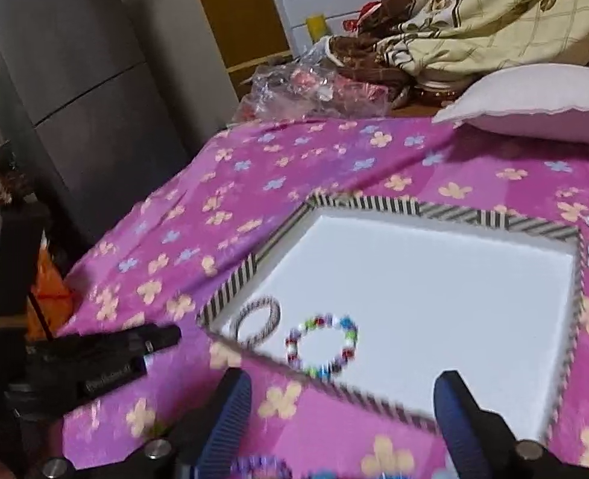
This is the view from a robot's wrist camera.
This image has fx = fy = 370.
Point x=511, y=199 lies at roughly 39.9 cm from the camera.
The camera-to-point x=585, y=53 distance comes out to 54.7 cm.
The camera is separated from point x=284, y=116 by 91.0 cm.
